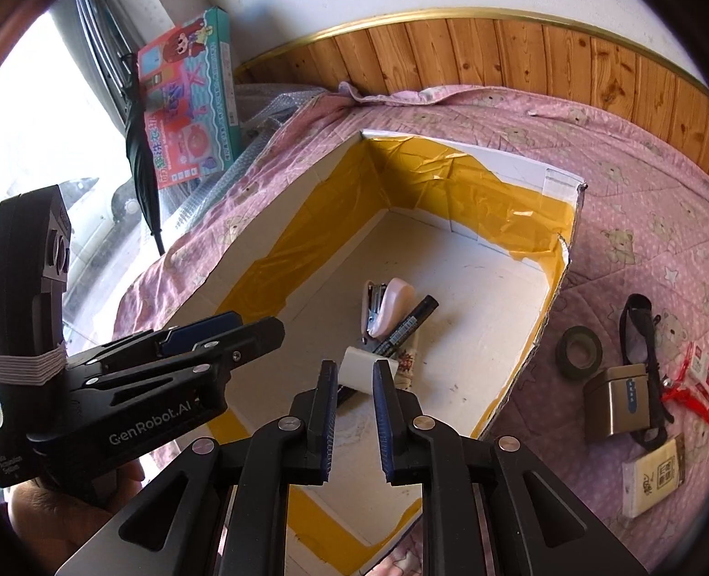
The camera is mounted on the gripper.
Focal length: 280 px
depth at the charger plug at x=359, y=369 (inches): 8.3
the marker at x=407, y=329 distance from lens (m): 0.234
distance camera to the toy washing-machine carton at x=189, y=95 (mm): 501
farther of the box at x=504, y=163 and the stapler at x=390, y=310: stapler
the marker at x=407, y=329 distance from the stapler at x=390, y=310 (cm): 2.2
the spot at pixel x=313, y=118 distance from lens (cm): 54.4
